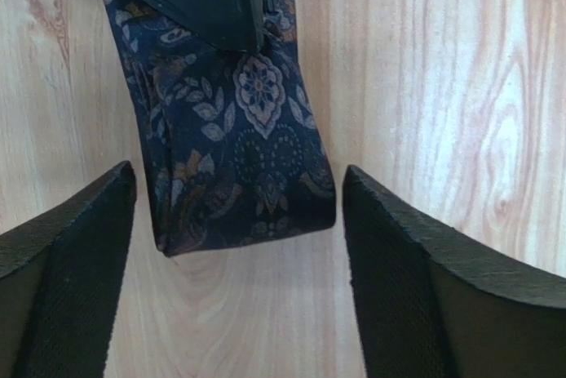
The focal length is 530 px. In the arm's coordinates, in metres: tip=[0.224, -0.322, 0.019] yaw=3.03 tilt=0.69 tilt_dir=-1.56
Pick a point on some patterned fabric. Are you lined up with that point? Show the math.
Patterned fabric: pixel (238, 171)
Going straight down, the gripper lands at: (237, 181)
Error right in the image ≈ 0.002 m
Error up in the image ≈ 0.006 m
Image right, in the arm's axes = (cos(yaw), sin(yaw)) = (cos(3.03), sin(3.03)) = (-0.994, 0.111)
Image up, in the arm's axes = (-sin(yaw), cos(yaw)) = (-0.111, -0.994)
Move = error right × image right + error up × image up = 0.002 × (-0.994, 0.111) + 0.006 × (-0.111, -0.994) = (-0.003, -0.006) m
Target = tip + move = (0.224, -0.322) + (-0.003, -0.006) = (0.221, -0.328) m
Distance to move = √((-0.003)² + (-0.006)²) = 0.007 m
Lined up (within 0.02 m)? 0.007 < 0.02, so yes
